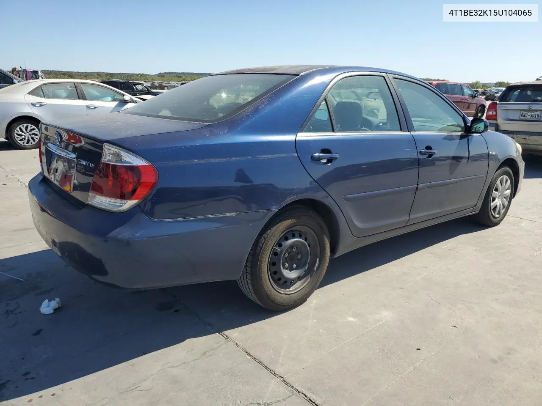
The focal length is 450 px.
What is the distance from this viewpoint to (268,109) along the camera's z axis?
282 centimetres

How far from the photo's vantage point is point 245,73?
3553 millimetres

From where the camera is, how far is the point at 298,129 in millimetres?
2891

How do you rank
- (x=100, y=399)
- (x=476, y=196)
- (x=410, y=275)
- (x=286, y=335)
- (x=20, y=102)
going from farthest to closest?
(x=20, y=102), (x=476, y=196), (x=410, y=275), (x=286, y=335), (x=100, y=399)

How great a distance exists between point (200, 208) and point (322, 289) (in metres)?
1.40

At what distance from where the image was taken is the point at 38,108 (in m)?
9.23

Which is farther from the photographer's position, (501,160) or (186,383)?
(501,160)

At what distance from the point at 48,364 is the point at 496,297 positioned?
307 centimetres

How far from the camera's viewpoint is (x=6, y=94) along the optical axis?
29.6 ft

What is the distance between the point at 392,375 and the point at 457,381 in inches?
13.5

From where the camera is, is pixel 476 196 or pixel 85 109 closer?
pixel 476 196

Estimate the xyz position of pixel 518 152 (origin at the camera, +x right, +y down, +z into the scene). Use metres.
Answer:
(2.82, -0.58, 5.06)

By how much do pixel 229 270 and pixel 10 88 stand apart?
8868 mm

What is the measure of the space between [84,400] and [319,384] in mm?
1174

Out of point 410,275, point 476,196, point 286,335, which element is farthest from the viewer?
point 476,196

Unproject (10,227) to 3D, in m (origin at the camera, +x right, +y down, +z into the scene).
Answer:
(-2.63, 0.25, 4.50)

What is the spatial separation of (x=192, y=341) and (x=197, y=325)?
18cm

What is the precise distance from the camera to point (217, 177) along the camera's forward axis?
8.19 feet

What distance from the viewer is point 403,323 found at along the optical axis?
9.68ft

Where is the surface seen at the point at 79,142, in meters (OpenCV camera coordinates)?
(-1.12, -0.36, 2.61)

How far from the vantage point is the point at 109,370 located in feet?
7.87

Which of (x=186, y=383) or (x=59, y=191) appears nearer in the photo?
(x=186, y=383)

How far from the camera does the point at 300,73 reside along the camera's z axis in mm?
3174
